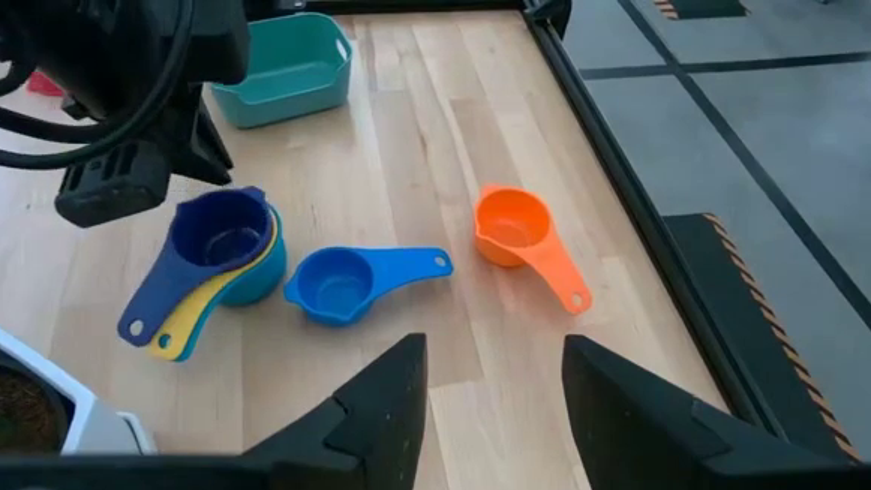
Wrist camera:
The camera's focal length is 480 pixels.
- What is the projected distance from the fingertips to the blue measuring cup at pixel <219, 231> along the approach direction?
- around 29.4cm
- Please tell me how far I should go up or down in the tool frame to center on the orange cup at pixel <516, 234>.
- down by 8.0cm
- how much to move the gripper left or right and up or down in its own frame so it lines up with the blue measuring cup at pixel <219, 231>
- left by 20.5cm, down by 6.0cm
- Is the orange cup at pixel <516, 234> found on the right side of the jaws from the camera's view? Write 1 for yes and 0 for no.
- 1
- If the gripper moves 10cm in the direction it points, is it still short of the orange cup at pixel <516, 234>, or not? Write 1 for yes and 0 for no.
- 1
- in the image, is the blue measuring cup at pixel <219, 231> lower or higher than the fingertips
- higher
